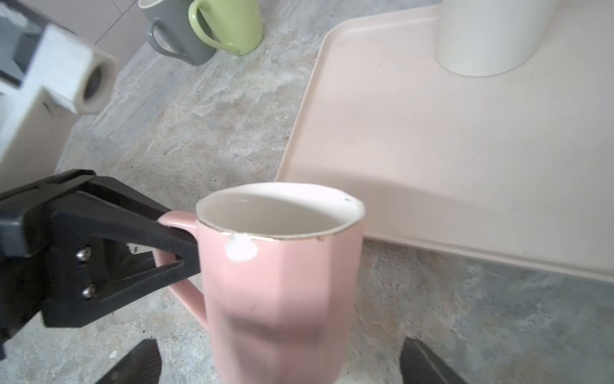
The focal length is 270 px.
In this image, which is closer: point (203,82) or point (374,297)?
A. point (203,82) B. point (374,297)
Answer:
B. point (374,297)
dist point (161,99) to point (16,57)?
A. 0.23 m B. 0.60 m C. 0.97 m D. 0.37 m
Answer:
D. 0.37 m
Tell me which of point (16,57) and point (237,54) is more distant from the lens.
A. point (237,54) B. point (16,57)
Answer:
A. point (237,54)
